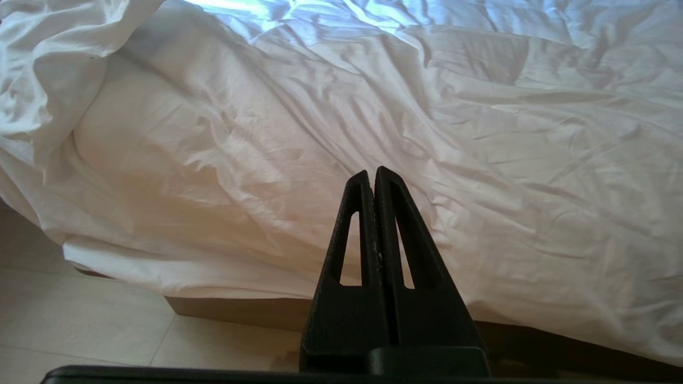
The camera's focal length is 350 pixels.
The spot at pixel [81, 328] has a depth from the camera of 100.2 cm.
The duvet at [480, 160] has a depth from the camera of 40.2 cm.
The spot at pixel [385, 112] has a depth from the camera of 44.6 cm.
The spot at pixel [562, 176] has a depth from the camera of 39.2 cm.
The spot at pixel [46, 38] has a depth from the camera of 43.5 cm.
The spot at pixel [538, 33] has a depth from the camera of 69.1 cm.
